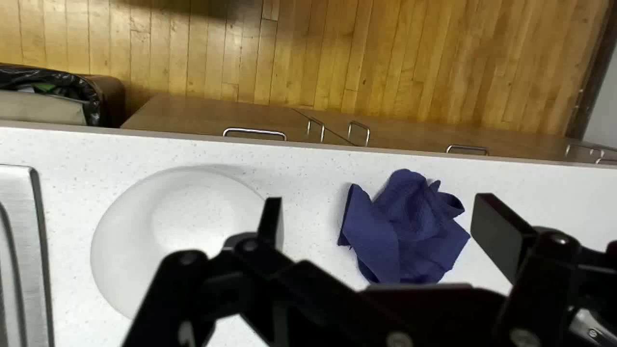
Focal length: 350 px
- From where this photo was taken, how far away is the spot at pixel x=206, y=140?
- Close to 0.433 m.
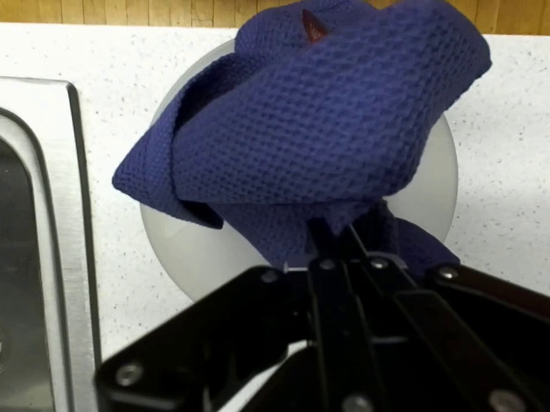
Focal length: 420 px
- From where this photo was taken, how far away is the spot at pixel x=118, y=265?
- Close to 0.358 m.
